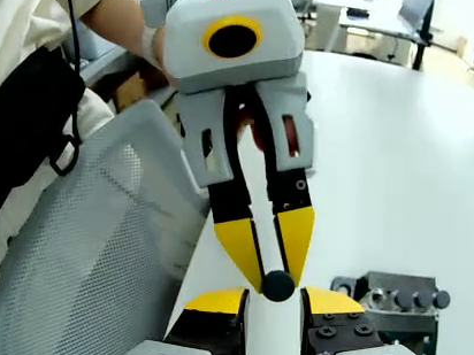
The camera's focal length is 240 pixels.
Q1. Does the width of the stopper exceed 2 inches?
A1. no

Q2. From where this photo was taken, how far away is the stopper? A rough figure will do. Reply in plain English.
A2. The camera sees the stopper at a depth of 5 inches.

